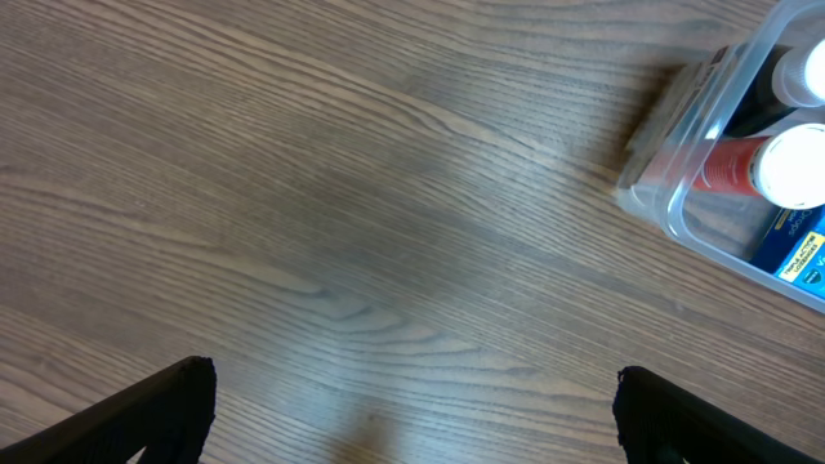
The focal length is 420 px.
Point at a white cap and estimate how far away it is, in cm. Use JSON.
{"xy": [789, 160], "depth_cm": 17.3}
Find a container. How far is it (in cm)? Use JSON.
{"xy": [714, 221], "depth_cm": 30.9}
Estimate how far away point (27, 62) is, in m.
0.316
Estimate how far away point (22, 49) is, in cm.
31.5
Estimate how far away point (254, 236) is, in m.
0.330
